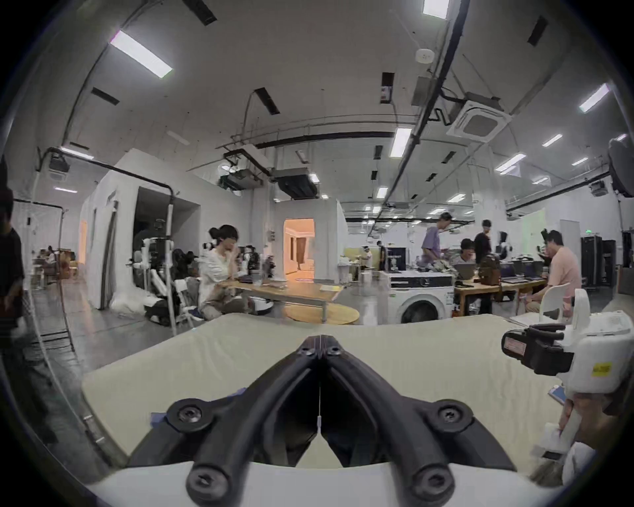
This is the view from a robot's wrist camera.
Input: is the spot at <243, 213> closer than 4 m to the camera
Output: no
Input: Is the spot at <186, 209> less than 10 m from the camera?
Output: yes
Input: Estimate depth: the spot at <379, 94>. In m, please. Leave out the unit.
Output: 3.61
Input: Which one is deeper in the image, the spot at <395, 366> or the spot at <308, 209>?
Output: spot at <308, 209>
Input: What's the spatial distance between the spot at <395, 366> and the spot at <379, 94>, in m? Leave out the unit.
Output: 5.69
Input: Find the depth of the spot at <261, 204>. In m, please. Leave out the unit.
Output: 6.15
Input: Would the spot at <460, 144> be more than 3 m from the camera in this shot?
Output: yes
